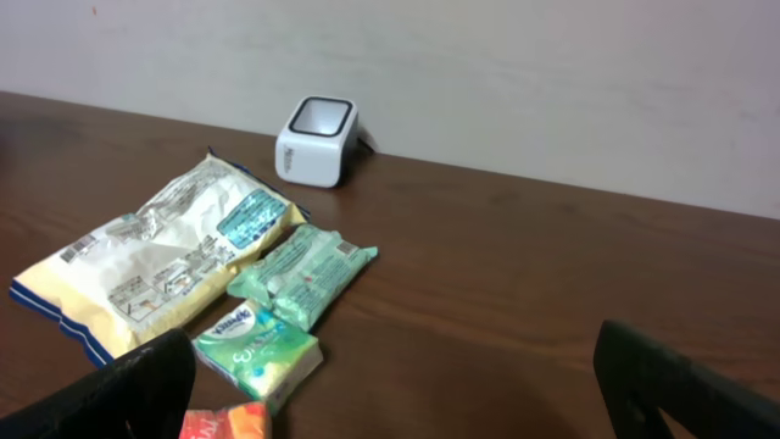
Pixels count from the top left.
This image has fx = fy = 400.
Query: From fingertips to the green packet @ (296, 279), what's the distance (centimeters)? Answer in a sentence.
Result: The separation between the fingertips and the green packet @ (296, 279) measures 23.5 centimetres.
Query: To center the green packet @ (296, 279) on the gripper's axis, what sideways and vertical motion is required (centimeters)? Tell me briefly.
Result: It's 7.3 centimetres left and 10.6 centimetres down.
